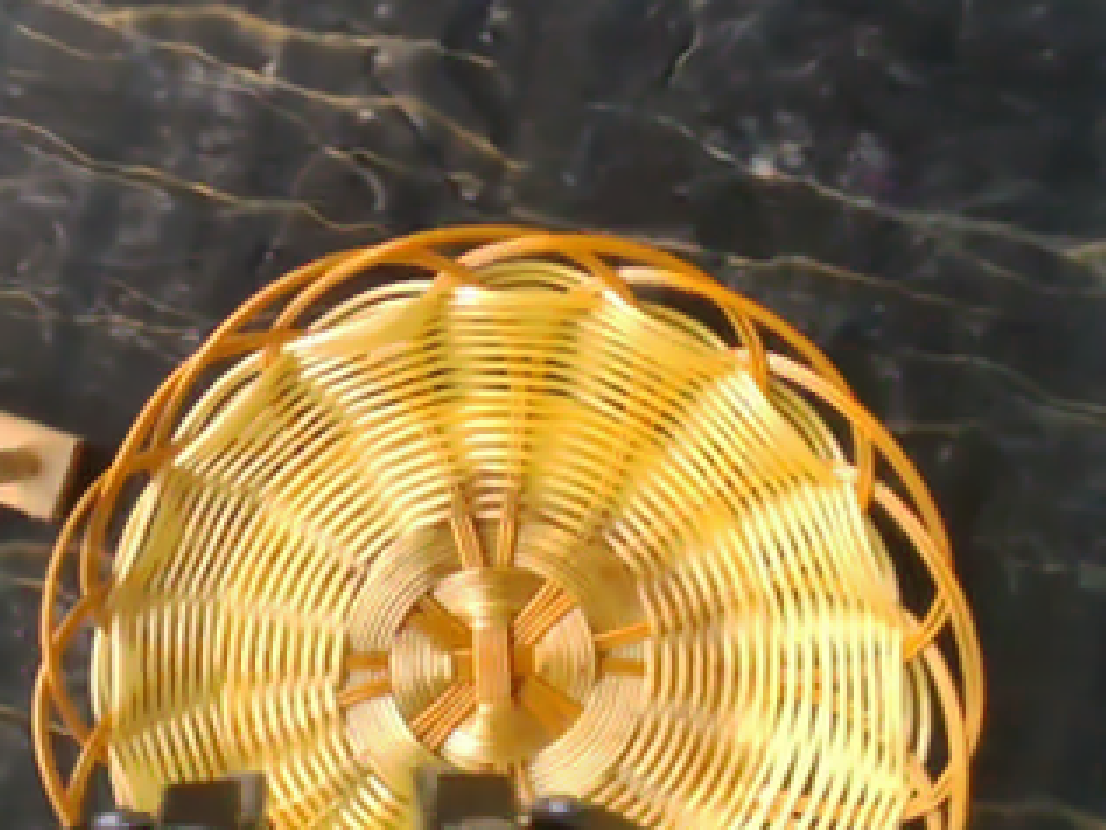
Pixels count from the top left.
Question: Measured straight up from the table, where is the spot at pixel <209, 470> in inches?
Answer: Its height is 1.1 inches.

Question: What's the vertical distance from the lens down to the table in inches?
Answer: The camera is at 16.1 inches.

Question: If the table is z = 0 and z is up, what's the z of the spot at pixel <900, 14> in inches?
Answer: Its height is 0.0 inches.

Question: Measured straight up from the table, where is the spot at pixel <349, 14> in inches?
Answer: Its height is 0.0 inches.

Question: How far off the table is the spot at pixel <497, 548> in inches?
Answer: It's 0.7 inches up.

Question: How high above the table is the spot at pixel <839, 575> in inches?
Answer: It's 1.3 inches up.

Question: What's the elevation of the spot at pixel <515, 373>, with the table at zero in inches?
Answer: Its height is 0.9 inches.

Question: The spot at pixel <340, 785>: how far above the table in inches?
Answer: It's 0.9 inches up.

